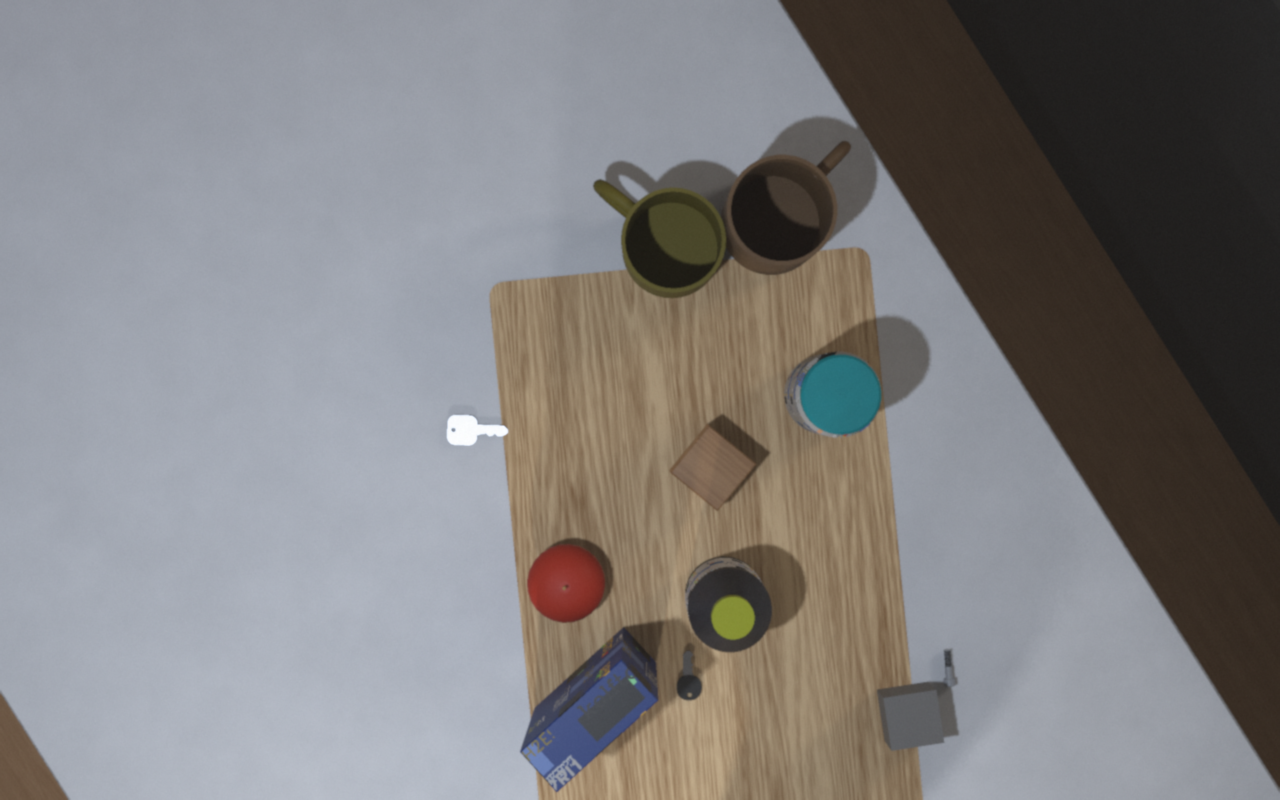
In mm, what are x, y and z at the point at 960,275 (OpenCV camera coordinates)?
(358, -139, 2083)

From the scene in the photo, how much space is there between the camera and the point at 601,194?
1.418 m

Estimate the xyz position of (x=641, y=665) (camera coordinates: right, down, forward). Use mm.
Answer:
(1, 193, 1354)

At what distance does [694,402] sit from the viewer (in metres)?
1.458

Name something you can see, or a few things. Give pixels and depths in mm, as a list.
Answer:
- cube (910,716): 1418 mm
- key (470,430): 1455 mm

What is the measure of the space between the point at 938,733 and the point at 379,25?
2.285 ft

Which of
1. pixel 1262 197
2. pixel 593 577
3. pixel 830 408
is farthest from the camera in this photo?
pixel 1262 197

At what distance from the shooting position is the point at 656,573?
4.785ft

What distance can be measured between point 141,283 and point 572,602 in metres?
0.421

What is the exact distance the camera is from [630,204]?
138.3 cm

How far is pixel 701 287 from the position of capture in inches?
56.84

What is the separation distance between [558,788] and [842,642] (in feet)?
0.952

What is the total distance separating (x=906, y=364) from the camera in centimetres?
145.8

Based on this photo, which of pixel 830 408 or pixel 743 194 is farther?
pixel 743 194

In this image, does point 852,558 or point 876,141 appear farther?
point 876,141

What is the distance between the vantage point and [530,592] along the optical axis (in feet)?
4.654

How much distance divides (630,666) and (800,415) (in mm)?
220

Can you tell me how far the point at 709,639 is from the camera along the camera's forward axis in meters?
1.346
